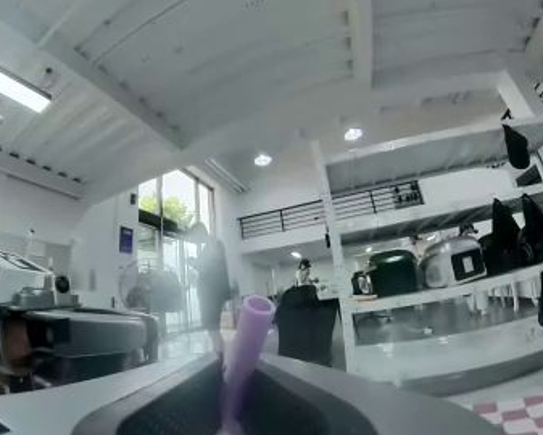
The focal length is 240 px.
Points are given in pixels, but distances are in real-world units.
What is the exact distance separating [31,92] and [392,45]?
3012 millimetres

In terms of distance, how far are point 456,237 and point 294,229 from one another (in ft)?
18.580

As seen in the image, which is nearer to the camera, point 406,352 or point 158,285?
point 406,352

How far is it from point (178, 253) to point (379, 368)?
509.5 cm

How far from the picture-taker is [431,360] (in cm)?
113.5

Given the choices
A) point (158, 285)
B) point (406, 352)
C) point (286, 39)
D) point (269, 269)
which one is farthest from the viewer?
point (269, 269)

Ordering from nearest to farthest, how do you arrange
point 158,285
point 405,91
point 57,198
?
point 405,91 → point 57,198 → point 158,285

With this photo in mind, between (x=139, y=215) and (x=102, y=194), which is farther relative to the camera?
(x=139, y=215)

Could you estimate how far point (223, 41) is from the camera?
1727 mm

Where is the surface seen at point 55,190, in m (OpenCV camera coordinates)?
(-3.170, -0.441, 2.792)

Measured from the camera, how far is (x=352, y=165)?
5.310 ft

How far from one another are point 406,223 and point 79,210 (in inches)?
166.77

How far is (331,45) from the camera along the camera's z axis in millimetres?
1913

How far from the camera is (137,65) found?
5.650ft

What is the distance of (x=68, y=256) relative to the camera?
2477 mm

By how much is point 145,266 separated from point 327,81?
4247mm

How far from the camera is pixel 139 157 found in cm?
291.1

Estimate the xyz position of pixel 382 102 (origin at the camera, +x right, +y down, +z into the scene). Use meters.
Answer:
(1.099, -1.124, 2.206)

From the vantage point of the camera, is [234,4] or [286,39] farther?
[286,39]

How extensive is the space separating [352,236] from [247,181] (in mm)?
6618

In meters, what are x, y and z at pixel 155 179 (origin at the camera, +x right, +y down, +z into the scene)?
(-2.717, -0.922, 5.313)

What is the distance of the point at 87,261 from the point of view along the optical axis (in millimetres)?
3120

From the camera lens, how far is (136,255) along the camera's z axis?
4129mm
